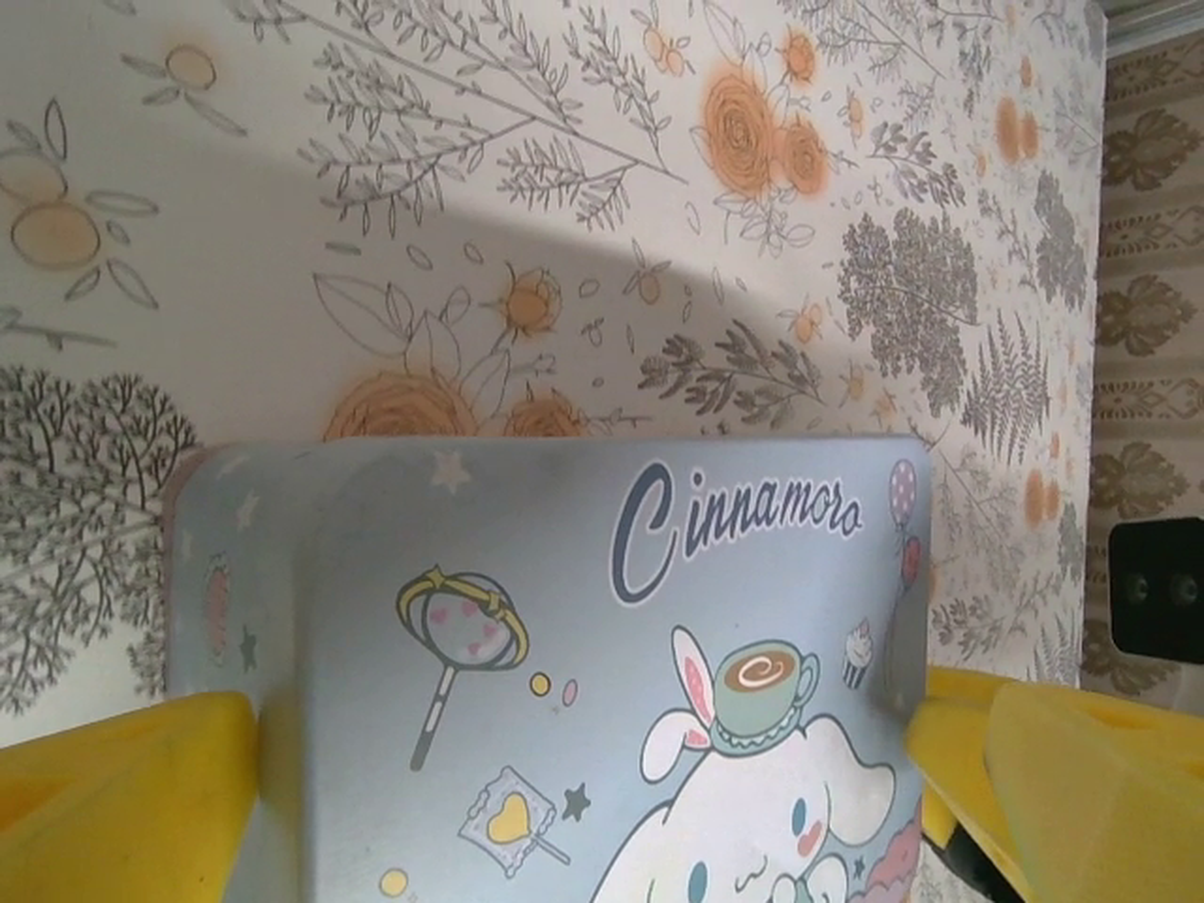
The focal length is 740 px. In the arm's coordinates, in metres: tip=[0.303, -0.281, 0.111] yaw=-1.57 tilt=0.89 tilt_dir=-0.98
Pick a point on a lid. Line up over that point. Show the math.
Lid: at (567, 567)
Going straight down, the gripper lands at: (532, 689)
Gap right in the image ≈ 0.007 m
Gap up in the image ≈ 0.017 m
Image right, in the arm's axes = (cos(yaw), sin(yaw)) = (cos(-1.57), sin(-1.57)) = (0.001, -1.000)
Image up, in the arm's axes = (-sin(yaw), cos(yaw)) = (1.000, 0.001)
Move = gap right · image right + gap up · image up = 0.007 · (0.001, -1.000) + 0.017 · (1.000, 0.001) = (0.017, -0.007) m
Goal = tip + move = (0.303, -0.281) + (0.017, -0.007) = (0.320, -0.288) m
Length of the move = √(0.017² + (-0.007)²) = 0.018 m
Lined up before moving (within 0.02 m)? 0.018 < 0.02, so yes
